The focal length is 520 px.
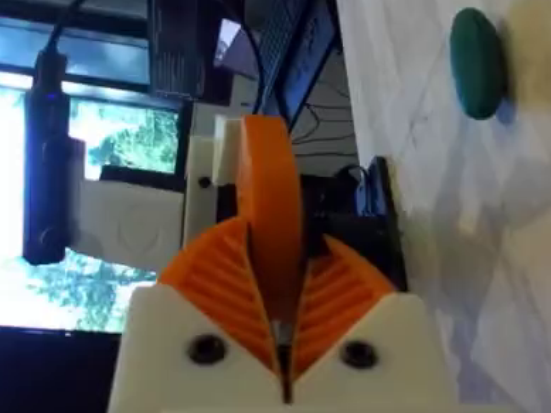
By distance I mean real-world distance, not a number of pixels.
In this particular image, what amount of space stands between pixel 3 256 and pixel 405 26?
2.683m

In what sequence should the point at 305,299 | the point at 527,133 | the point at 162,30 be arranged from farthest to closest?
the point at 162,30 > the point at 527,133 > the point at 305,299

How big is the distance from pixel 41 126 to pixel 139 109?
10.894 ft

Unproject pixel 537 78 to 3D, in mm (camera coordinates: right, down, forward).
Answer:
(160, -78, 316)

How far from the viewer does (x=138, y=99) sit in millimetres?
3470

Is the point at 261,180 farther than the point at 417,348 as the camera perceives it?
Yes

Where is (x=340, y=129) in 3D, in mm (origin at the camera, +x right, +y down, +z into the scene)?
(356, -423, 2838)

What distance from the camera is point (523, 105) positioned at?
1.076ft

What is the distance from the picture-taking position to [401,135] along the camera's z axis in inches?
20.40

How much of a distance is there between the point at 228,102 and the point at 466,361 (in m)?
2.109

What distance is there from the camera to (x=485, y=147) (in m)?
0.367

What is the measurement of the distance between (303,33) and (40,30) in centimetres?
273.7

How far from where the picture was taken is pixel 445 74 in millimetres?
441

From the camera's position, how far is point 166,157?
3.458 m

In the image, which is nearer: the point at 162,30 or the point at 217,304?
the point at 217,304

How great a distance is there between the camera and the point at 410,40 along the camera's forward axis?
52.4 centimetres

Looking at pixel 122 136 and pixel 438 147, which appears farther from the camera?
pixel 122 136

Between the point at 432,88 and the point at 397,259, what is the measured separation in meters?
0.158

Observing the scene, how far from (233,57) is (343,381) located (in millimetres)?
2166

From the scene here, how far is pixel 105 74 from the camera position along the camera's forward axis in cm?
339.8

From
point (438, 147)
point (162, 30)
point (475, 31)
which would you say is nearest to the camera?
point (475, 31)

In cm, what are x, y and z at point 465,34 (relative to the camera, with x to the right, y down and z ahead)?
(13.0, -11.8, 35.6)

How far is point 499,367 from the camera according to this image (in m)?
0.322
